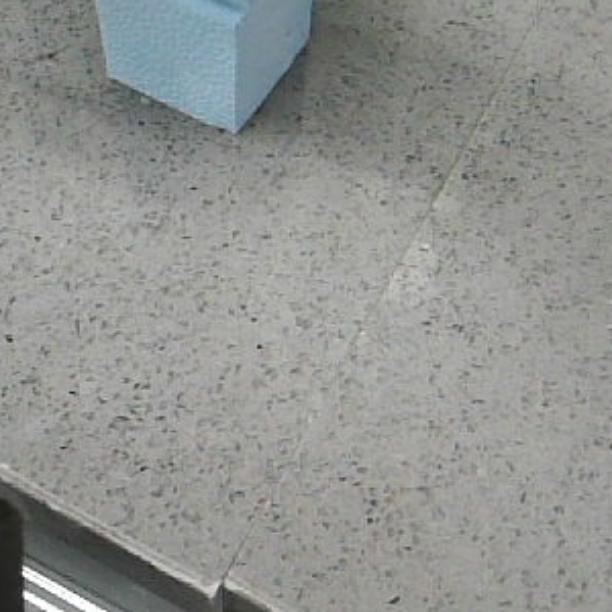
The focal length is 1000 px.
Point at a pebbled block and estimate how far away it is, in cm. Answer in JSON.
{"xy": [211, 58], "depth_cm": 35.9}
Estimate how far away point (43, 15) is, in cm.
42.0
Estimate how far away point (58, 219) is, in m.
0.363
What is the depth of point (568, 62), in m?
0.423
